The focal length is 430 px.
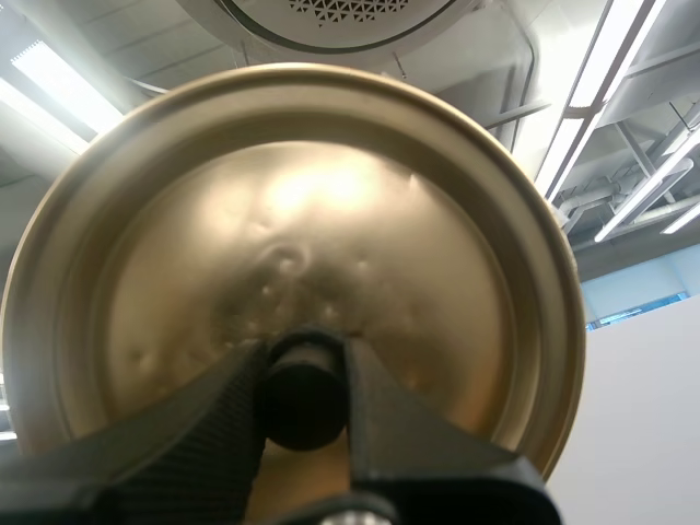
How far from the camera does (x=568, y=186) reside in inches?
127.23

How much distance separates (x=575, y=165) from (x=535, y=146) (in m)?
1.003

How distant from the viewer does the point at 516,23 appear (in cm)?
143.7

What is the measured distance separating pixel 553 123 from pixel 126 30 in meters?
1.738

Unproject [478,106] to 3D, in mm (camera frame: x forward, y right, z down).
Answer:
(1741, 496, -636)

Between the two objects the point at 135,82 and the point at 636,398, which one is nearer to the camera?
the point at 636,398

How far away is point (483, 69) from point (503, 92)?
169 mm

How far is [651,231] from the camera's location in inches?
157.31

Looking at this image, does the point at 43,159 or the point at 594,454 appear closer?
the point at 594,454

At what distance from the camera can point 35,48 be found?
3.182ft

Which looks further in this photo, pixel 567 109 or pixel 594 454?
pixel 567 109

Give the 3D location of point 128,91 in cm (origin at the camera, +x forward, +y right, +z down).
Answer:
(141.4, -76.9, -57.1)

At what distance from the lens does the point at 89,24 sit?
4.327ft

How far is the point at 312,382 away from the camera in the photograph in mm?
112

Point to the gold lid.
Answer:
(328,208)

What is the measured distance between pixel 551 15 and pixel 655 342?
1.430 metres

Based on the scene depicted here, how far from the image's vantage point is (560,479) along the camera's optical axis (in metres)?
0.398

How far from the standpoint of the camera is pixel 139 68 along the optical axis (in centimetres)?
150.8
